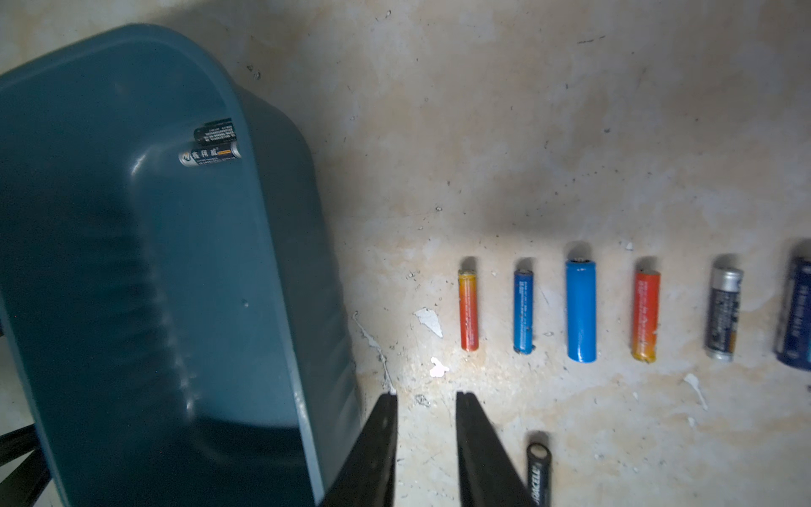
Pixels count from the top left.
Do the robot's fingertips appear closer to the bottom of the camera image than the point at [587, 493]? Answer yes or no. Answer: No.
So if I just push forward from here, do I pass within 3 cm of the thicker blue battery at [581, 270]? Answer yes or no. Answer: No.
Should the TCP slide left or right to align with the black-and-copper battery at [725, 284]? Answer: Right.
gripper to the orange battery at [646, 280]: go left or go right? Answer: Right.
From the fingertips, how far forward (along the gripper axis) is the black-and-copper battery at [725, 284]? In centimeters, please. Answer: 5.2 cm.
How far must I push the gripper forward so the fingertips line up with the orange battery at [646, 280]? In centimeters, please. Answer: 5.7 cm.
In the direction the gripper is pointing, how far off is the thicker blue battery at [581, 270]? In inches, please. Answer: 2.4 in.
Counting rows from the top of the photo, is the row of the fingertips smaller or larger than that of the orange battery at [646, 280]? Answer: Larger.
